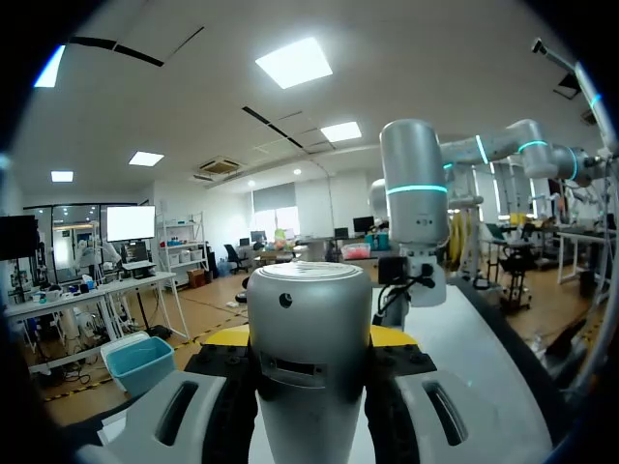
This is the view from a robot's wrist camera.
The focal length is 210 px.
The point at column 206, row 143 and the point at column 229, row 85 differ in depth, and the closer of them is the point at column 229, row 85.
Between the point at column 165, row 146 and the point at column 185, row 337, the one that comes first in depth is the point at column 185, row 337.
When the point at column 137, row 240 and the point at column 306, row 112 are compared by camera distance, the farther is the point at column 306, row 112.
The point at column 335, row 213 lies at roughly 18 feet from the camera.
